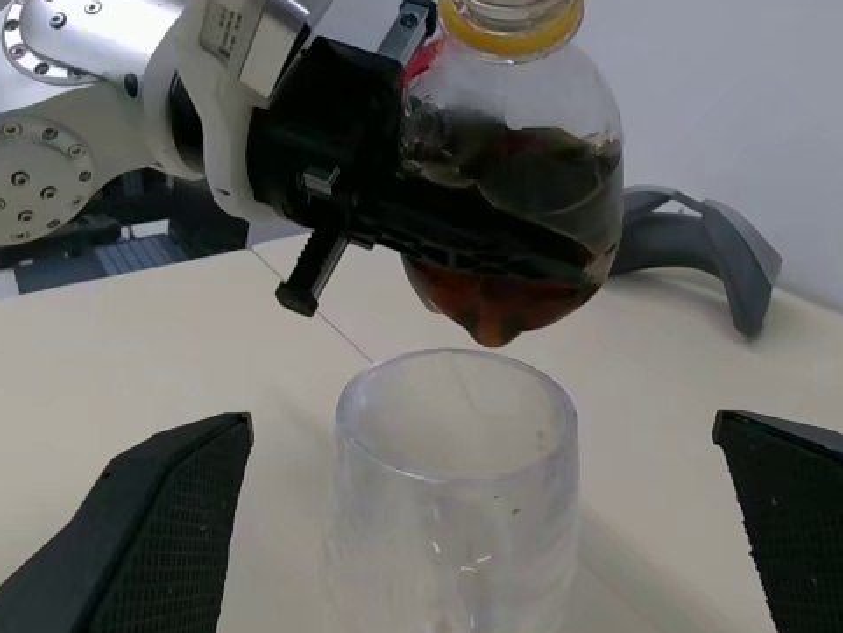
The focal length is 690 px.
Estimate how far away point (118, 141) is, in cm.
24.4
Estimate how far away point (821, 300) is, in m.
0.64
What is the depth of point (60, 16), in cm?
22.6
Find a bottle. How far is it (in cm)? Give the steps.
Position in the image: (512, 113)
Edge pixels: (402, 147), (621, 147)
Span in the image = 621 - 402 = 219 px
Real span ≈ 6.3 cm
Distance = focal length · real span / span in the image = 690 · 6.3 / 219 = 19.8 cm
